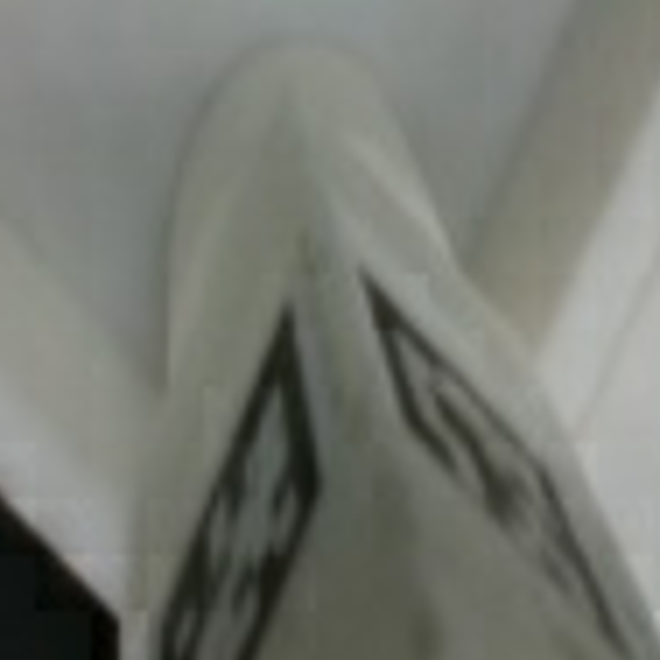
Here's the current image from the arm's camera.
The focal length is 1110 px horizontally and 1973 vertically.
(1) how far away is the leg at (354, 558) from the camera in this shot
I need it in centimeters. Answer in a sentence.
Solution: Measured from the camera, the leg at (354, 558) is 6.4 cm away.
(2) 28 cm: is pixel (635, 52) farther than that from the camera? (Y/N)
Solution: N
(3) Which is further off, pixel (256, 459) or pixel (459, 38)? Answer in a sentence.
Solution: Of pixel (256, 459) and pixel (459, 38), the one sitting further away is pixel (459, 38).
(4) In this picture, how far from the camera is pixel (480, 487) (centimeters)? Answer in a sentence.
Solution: The range from the camera to pixel (480, 487) is 7.5 cm.
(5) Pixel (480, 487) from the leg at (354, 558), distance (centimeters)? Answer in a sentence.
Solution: A string stretched from pixel (480, 487) to the leg at (354, 558) would measure 1.4 cm.
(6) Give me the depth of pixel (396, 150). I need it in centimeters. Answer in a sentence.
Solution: Relative to the camera, pixel (396, 150) sits at a depth of 13.5 cm.
